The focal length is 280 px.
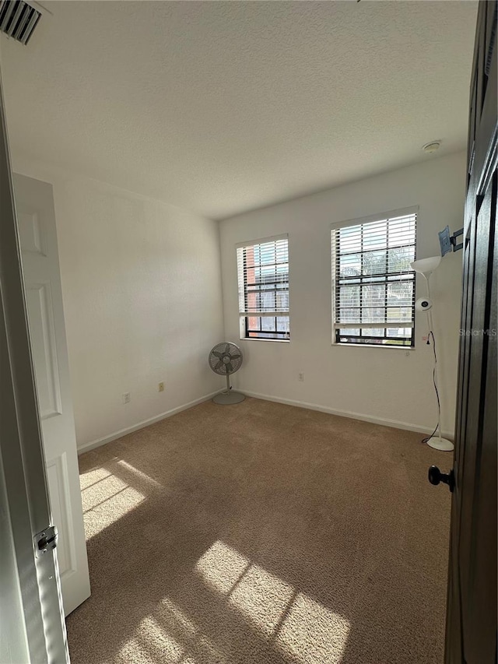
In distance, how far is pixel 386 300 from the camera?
3025 mm

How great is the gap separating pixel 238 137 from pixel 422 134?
1443 mm

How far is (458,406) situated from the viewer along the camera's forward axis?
90 centimetres

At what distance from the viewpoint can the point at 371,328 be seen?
3135mm

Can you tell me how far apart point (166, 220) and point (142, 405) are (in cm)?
229

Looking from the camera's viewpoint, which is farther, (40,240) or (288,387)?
(288,387)

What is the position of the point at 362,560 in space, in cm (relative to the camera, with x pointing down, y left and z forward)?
(124, -62, 151)

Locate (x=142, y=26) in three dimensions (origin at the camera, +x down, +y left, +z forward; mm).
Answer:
(-1384, 482, 1260)

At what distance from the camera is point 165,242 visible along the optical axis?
3477mm

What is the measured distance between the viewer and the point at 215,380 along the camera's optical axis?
14.0ft

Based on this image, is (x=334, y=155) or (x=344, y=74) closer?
(x=344, y=74)

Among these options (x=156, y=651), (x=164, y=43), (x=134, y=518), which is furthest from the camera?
(x=134, y=518)

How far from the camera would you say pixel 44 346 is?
1.22 m

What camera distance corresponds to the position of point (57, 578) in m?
0.64

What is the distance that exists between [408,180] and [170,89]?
232cm

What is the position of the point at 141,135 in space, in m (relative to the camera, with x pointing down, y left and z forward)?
(-1.44, 0.79, 2.03)

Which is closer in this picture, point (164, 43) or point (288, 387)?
point (164, 43)

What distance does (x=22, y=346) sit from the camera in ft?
1.89

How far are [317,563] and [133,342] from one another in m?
2.65

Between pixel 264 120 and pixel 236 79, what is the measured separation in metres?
0.40

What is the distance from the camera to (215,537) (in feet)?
5.55

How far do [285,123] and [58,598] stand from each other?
257 cm

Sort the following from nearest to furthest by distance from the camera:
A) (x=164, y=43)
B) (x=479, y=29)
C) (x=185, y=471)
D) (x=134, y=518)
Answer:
(x=479, y=29)
(x=164, y=43)
(x=134, y=518)
(x=185, y=471)
